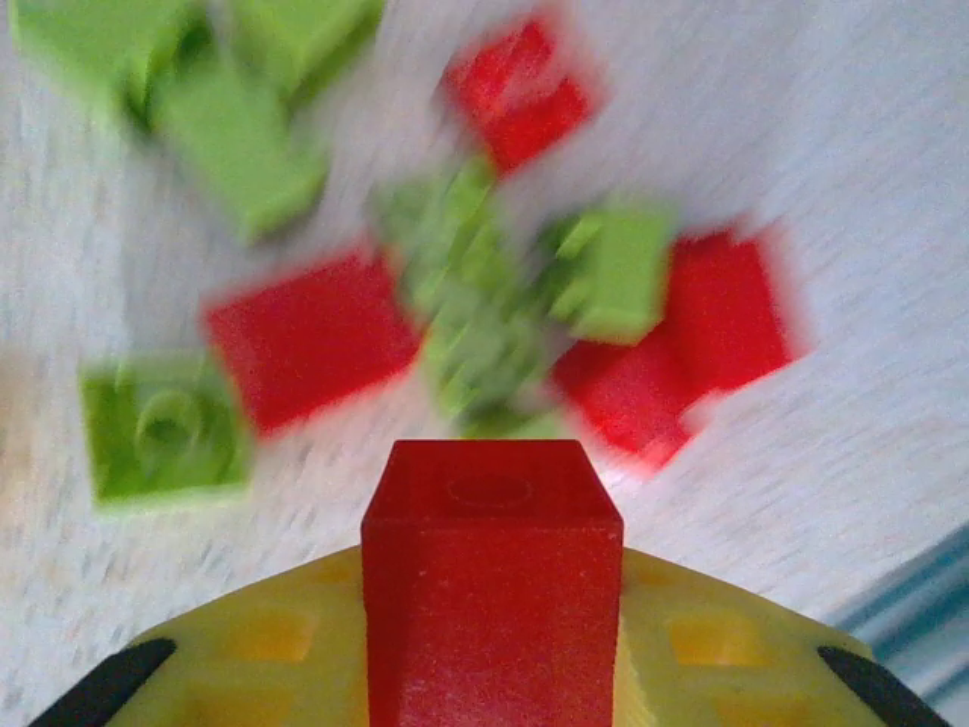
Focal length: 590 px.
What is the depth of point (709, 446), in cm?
19.4
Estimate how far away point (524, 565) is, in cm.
6.5
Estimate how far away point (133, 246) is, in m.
0.14
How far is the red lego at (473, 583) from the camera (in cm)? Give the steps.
Physical size ≈ 2.9 cm
Endpoints: (364, 583), (620, 583)
Size in the image = 620 − 364 = 256 px
Depth = focal length × physical size / size in the image = 590 × 2.9 / 256 = 6.7 cm
